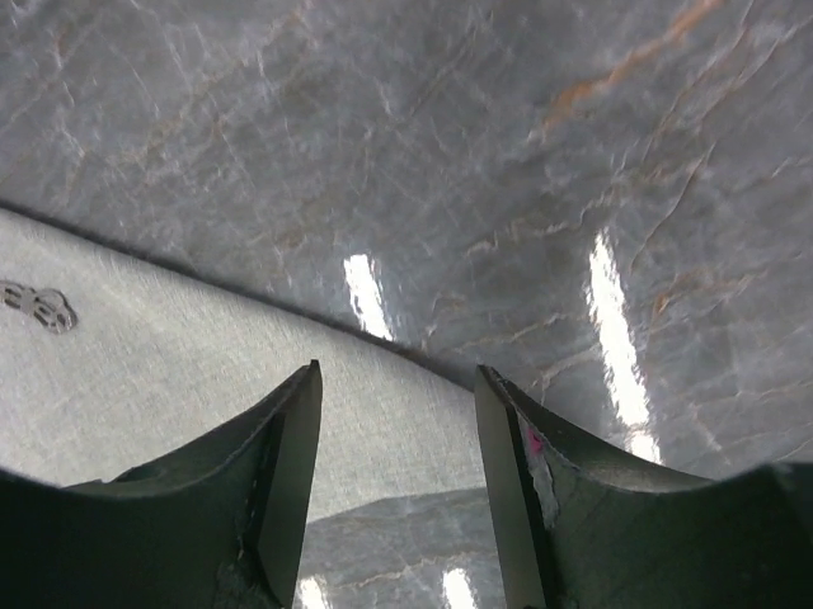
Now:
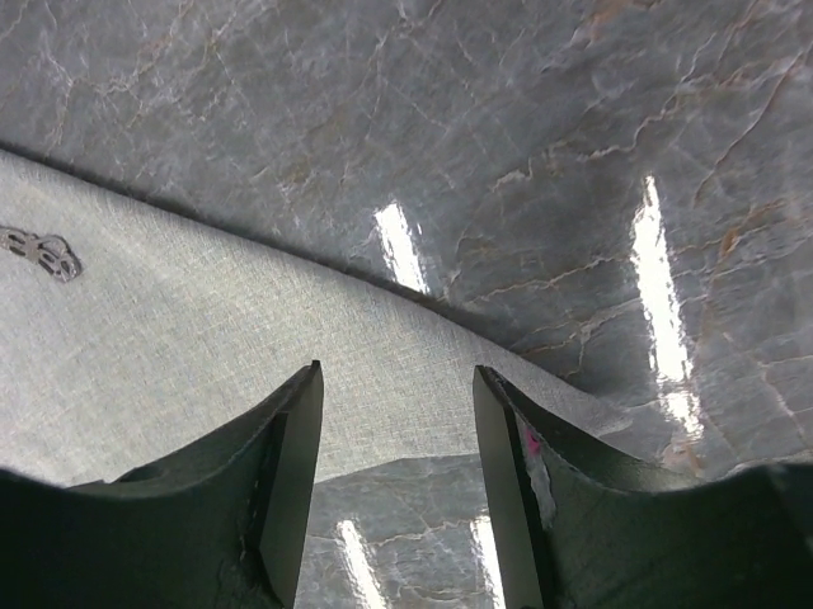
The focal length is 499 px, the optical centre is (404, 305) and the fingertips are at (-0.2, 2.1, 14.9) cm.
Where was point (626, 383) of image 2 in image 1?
[582, 423]
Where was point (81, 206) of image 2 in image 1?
[85, 263]
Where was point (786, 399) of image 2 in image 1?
[714, 435]
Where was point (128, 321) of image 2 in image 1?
[121, 371]
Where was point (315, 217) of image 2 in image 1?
[307, 277]
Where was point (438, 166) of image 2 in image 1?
[418, 236]
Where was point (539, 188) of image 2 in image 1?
[503, 256]
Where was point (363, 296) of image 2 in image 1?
[350, 348]
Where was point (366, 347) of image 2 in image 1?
[352, 394]
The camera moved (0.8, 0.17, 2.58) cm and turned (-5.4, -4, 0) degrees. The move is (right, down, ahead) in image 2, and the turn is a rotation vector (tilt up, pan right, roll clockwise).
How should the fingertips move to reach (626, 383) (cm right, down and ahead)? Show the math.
Same point in image 1: (582, 423)
Lens distortion: small
With the camera's turn undone = (582, 423) rotated by (5.4, 4, 0) degrees = (619, 377)
Disparity in x = 619 - 626 = -7 px, too small to triangulate
Depth by eye ≈ 18.9 cm
Right of the camera = (x - centre x) · depth / focal length = (626 - 404) · 18.9 / 499 = 8.4 cm
Down from the camera = (y - centre y) · depth / focal length = (383 - 305) · 18.9 / 499 = 3.0 cm
Offset = (right, down, depth) - fingertips = (8.4, 3.0, 18.9) - (-0.2, 2.1, 14.9) = (8.6, 0.9, 4.0) cm
If I closed now, would that point be between the fingertips? no
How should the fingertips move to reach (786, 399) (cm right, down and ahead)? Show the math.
Same point in image 1: (714, 435)
Lens distortion: small
With the camera's turn undone = (714, 435) rotated by (5.4, 4, 0) degrees = (757, 391)
Disparity in x = 757 - 786 = -29 px
Pixels from centre = 757 - 404 = 353 px
Depth = (focal length · move right - pixels from centre · move ahead) / disparity = (499 · 0.8 - 353 · 2.58) / (-29) = (399.2 - 910.74) / (-29) = -511.54 / (-29) = 17.6 cm
Right of the camera ≈ 13.7 cm
Down from the camera ≈ 3.4 cm
Offset = (right, down, depth) - fingertips = (13.7, 3.4, 17.6) - (-0.2, 2.1, 14.9) = (13.9, 1.3, 2.7) cm
If I closed now, would that point be between the fingertips? no
